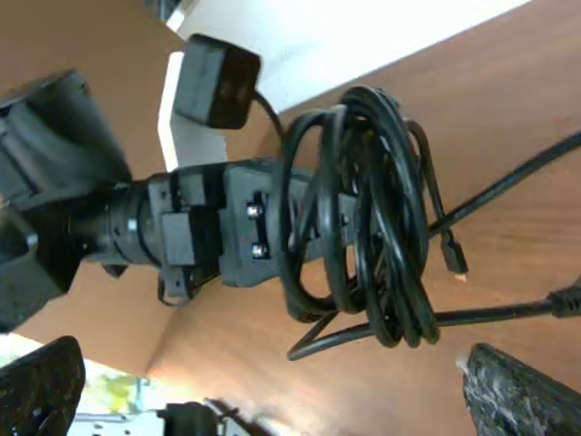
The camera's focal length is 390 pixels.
**How far back from the lens is the surface at 87,257?**
approximately 252 mm

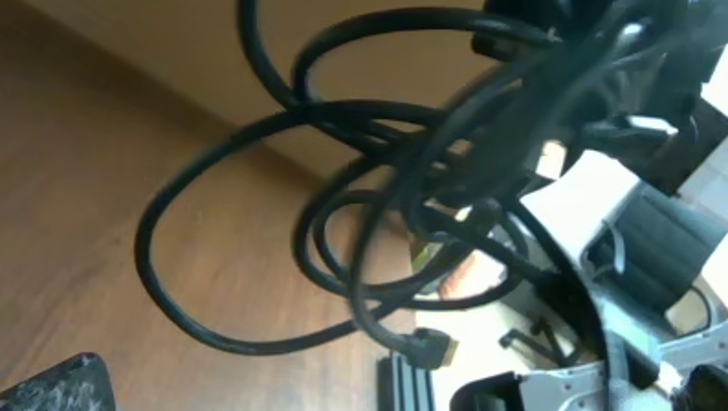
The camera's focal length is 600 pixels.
**How far back from the lens is the surface at 257,371?**
approximately 589 mm

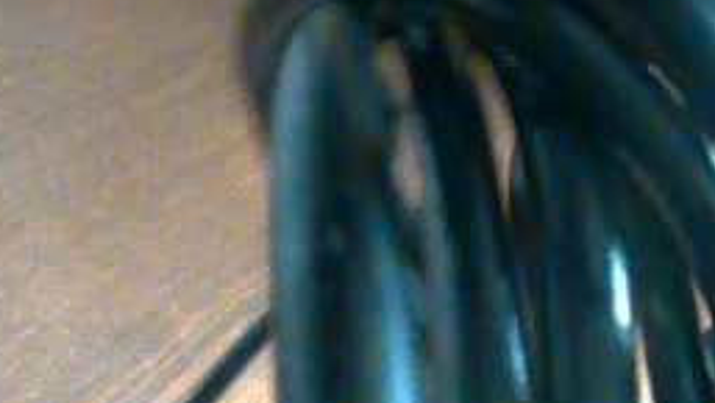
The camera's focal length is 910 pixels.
**How far back from the lens is the surface at 198,70?**
approximately 594 mm

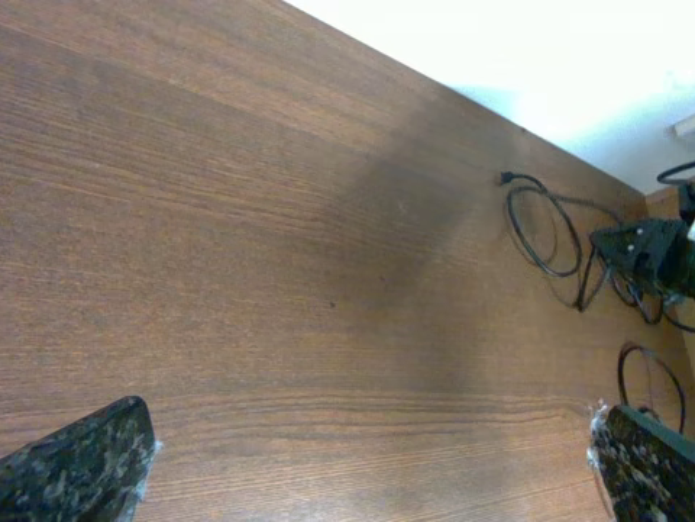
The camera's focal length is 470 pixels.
**How far back from the lens is the surface at 212,81?**
approximately 402 mm

